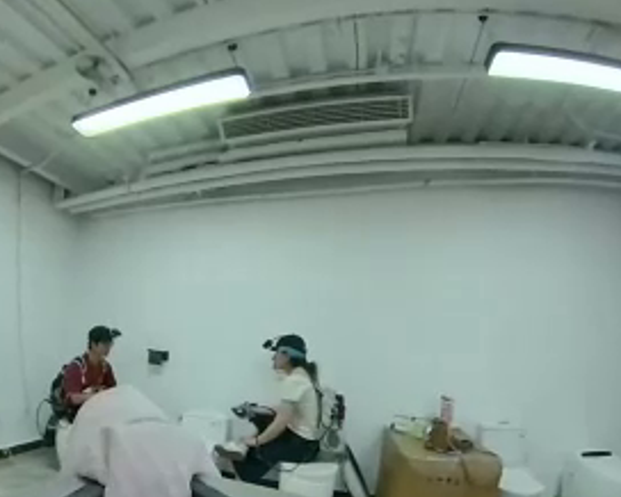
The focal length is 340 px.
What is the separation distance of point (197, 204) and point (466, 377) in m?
2.634

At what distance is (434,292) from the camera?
2798 millimetres

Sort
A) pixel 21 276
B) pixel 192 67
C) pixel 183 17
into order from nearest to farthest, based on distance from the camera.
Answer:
pixel 183 17
pixel 192 67
pixel 21 276

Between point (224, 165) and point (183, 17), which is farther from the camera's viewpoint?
point (224, 165)

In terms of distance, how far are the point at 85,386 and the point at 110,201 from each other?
1.718 metres

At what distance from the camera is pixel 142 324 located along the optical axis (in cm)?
287.2

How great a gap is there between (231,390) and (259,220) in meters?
1.483

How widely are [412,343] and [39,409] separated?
3.298m

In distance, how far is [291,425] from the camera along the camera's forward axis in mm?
2066

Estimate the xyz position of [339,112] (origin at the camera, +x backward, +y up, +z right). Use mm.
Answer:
(-2360, 868, 215)

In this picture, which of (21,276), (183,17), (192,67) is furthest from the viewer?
(21,276)

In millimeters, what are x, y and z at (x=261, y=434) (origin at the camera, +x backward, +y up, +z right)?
(-2145, -1232, -252)

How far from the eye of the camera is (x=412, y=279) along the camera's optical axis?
111.84 inches

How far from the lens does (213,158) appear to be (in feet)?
8.914

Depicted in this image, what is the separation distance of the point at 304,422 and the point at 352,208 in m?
1.724

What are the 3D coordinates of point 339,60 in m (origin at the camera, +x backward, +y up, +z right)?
(-2.188, 1.143, 0.236)

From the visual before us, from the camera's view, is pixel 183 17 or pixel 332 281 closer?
pixel 183 17

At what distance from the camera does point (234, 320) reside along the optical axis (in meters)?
2.840

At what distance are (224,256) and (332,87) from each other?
1.568 metres

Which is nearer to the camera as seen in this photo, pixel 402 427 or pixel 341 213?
pixel 402 427

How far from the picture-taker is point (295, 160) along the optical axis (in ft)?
8.600

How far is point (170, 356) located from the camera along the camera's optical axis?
9.100 ft

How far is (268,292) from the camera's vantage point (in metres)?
2.887
